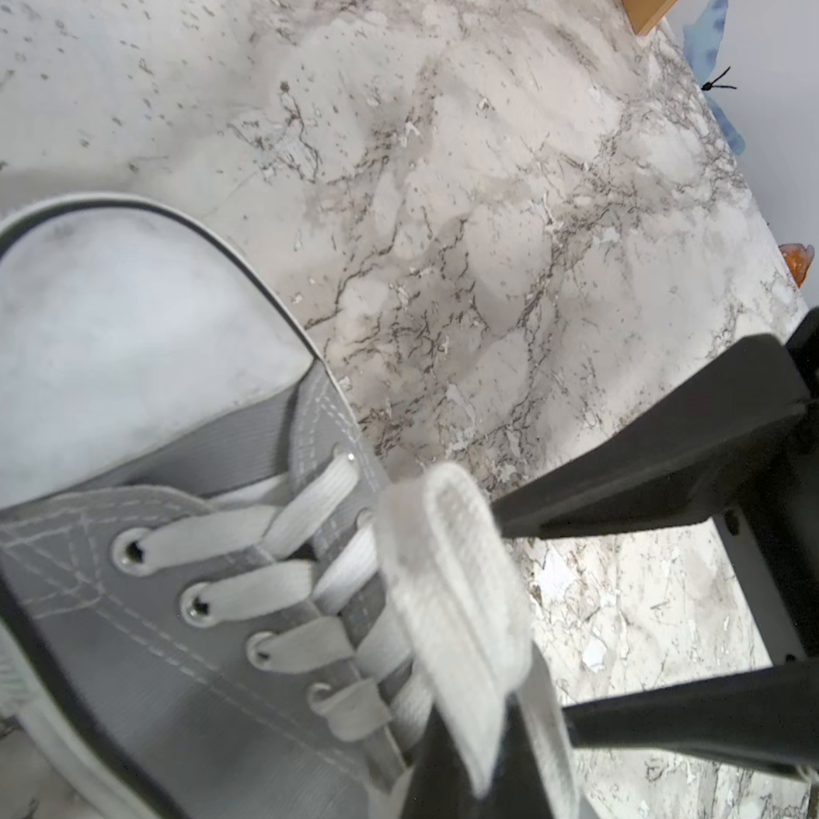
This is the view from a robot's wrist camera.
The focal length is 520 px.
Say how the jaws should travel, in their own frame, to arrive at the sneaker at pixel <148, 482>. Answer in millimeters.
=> In the gripper's frame, the offset from the fingertips to the sneaker at pixel <148, 482> is 63mm to the left, 31mm up and 24mm forward.
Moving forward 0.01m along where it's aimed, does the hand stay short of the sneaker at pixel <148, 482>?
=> Yes.
